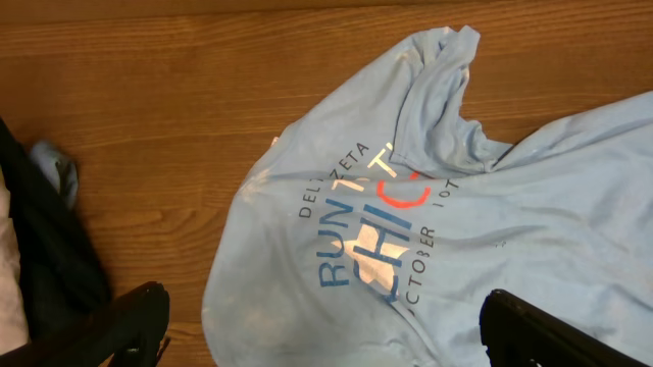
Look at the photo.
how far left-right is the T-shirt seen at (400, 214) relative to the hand Right 79mm.
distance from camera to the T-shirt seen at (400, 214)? 361mm.
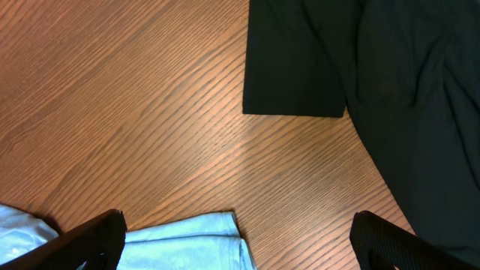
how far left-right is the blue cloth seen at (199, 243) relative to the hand Left 58mm.
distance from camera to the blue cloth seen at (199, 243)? 355mm.
